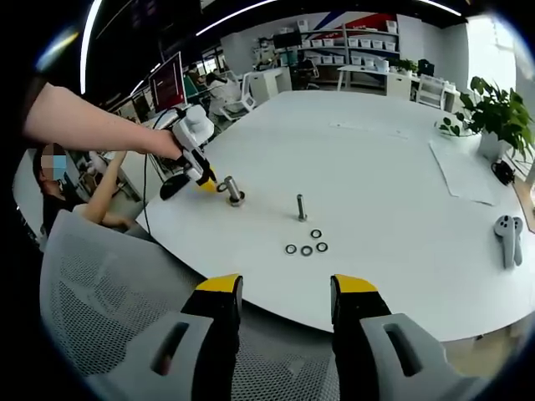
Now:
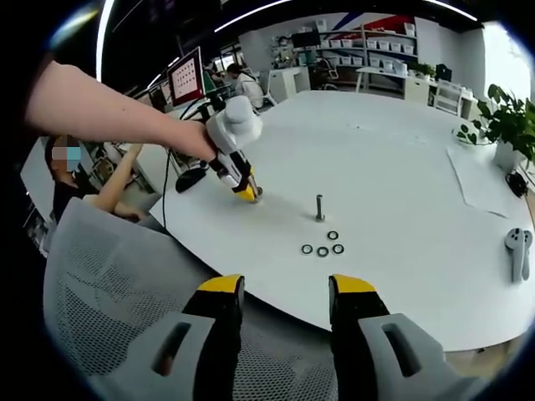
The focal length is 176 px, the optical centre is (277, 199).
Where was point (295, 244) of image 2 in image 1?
[279, 244]
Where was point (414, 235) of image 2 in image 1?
[398, 228]
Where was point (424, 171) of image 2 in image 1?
[406, 165]
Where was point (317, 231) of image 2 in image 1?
[300, 231]
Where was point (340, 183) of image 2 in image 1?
[321, 181]
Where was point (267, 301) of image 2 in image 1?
[255, 302]
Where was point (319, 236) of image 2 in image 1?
[302, 235]
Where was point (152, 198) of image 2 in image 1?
[138, 206]
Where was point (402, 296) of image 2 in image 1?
[391, 290]
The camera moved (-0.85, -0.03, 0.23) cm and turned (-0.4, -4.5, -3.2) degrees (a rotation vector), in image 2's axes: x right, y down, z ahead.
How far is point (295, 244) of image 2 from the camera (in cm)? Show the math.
Same point in image 1: (279, 244)
Lens distortion: small
With the camera's turn undone = (279, 244) rotated by (0.4, 4.5, 3.2) degrees = (290, 243)
Parallax in x = 290 − 295 = -5 px, too small to triangulate
Estimated depth ≈ 29.2 cm
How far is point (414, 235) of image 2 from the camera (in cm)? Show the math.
Same point in image 1: (398, 228)
Lens distortion: too large to triangulate
Estimated depth ≈ 24.1 cm
